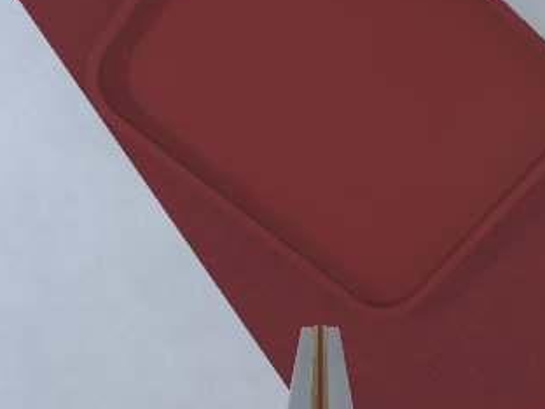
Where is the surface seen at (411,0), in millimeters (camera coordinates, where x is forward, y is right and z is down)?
(383, 96, -140)

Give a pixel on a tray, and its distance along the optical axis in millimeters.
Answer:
(334, 79), 402 millimeters

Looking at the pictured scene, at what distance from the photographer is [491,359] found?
456 millimetres

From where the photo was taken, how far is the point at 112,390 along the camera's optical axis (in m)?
0.492

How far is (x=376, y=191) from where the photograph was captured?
422 millimetres

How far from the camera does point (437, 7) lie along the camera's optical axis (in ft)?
1.254

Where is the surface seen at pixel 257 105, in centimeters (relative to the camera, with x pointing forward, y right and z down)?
(41.2, -1.0, -7.1)

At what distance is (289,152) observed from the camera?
419mm

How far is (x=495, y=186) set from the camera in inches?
16.25

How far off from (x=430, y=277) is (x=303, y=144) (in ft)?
0.463

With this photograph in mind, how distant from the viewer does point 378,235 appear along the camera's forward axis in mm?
431

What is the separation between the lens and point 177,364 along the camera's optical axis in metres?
0.480
